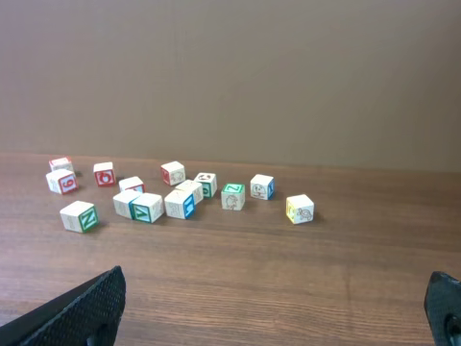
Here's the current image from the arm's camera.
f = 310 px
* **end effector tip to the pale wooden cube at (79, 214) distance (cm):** 40.7
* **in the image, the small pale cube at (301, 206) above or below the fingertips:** above
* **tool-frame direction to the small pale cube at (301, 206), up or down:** down
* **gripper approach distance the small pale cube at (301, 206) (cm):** 31.0
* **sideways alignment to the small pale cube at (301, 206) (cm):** 3.4 to the right
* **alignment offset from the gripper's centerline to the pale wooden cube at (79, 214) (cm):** 26.1 to the left and 14.9 down
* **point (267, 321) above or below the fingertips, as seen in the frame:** below
